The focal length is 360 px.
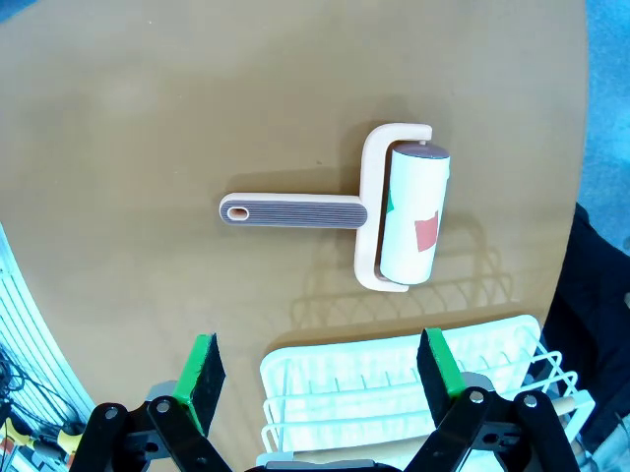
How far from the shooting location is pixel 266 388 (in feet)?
1.195

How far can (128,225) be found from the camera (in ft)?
0.937

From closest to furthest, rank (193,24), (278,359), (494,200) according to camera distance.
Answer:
(193,24)
(494,200)
(278,359)

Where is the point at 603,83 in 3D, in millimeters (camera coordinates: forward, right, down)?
(978, 1163, -636)

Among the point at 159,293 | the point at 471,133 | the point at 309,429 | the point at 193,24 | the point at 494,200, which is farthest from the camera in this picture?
the point at 309,429

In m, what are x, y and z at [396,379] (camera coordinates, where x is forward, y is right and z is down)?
(0.377, 0.093, 0.156)

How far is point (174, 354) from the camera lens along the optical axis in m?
0.353

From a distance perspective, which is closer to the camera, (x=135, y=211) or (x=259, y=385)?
(x=135, y=211)

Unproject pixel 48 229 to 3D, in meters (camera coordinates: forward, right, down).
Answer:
(0.282, -0.260, -0.012)

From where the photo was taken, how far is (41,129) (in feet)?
0.787

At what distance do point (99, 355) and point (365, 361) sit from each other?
12.12 inches

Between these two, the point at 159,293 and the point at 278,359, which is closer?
the point at 159,293

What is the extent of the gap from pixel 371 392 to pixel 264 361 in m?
0.119

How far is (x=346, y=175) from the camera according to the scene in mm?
275

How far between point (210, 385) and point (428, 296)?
10.18 inches

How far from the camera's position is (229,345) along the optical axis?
348mm

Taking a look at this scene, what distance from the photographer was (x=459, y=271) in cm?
31.9

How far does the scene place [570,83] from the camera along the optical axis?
0.239m

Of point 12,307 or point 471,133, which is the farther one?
point 12,307

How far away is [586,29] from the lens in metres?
0.214

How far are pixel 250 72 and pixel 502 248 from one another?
271mm

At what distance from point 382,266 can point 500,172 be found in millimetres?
134

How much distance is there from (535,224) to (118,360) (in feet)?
1.545
